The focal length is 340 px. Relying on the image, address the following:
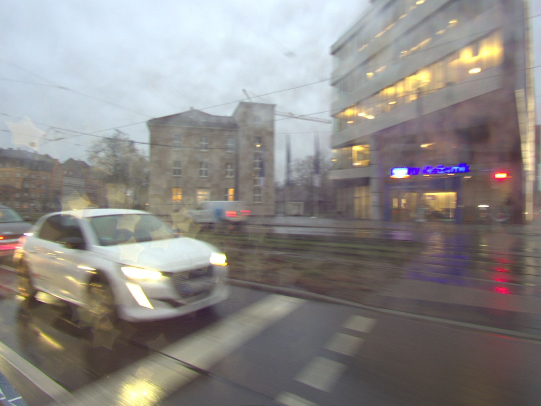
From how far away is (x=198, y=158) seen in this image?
46.2m

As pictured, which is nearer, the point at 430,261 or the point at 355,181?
the point at 430,261

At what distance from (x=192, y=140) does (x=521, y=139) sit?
35.8 meters

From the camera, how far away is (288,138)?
91.0 ft

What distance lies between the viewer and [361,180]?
38.8m

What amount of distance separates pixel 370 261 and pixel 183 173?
3991 centimetres

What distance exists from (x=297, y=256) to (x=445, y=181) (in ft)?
82.2

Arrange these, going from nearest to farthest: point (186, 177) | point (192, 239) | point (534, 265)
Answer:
point (192, 239)
point (534, 265)
point (186, 177)

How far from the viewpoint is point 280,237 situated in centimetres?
1670

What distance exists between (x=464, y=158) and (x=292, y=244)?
25.5m

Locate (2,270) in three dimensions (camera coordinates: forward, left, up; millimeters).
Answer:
(8088, 6674, -1621)

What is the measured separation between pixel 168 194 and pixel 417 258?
40019 millimetres

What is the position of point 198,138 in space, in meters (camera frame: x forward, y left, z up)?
(46.28, 10.02, 8.62)

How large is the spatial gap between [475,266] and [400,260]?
1630mm

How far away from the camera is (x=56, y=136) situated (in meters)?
21.2

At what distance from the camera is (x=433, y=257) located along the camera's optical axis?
31.7 feet

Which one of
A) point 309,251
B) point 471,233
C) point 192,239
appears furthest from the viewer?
point 471,233

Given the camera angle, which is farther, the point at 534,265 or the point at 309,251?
the point at 309,251

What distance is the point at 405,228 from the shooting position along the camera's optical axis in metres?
20.9

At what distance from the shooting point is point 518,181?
26.6m

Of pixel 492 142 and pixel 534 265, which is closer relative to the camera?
pixel 534 265

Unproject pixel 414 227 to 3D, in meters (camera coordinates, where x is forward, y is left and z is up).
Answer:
(22.65, -9.43, -1.57)

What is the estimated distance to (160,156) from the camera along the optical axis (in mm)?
44788
